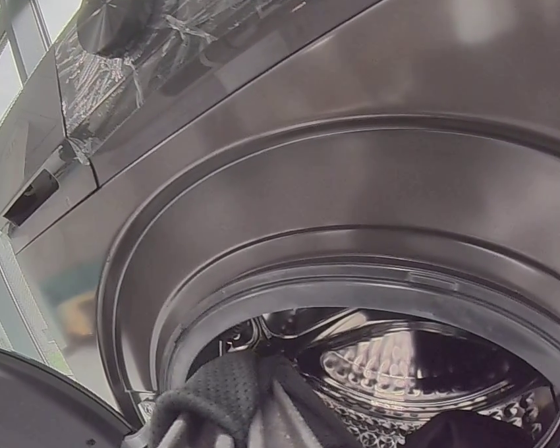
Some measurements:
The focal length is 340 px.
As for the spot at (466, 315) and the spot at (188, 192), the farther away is the spot at (188, 192).
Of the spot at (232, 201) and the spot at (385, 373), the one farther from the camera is the spot at (385, 373).
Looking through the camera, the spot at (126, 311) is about 24.8 cm away.
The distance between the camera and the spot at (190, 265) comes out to 20.7 cm.
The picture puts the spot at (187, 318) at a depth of 21.8 cm.
